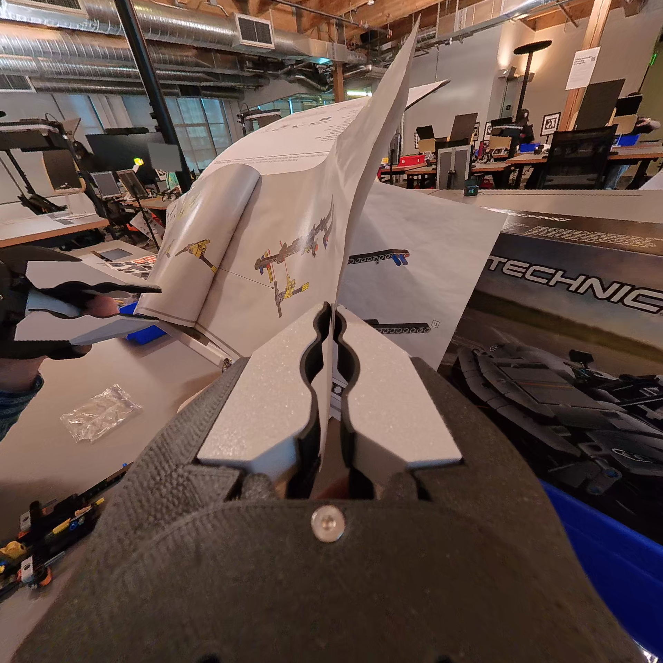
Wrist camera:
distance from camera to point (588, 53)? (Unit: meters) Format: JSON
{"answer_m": 3.945}

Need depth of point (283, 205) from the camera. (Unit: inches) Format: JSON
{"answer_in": 11.2}

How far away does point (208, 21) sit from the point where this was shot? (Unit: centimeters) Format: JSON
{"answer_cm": 399.6}

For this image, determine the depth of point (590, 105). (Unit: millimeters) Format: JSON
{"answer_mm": 2875}

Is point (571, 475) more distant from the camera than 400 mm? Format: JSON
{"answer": false}

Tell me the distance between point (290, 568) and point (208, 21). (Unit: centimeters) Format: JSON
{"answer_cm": 623.4}

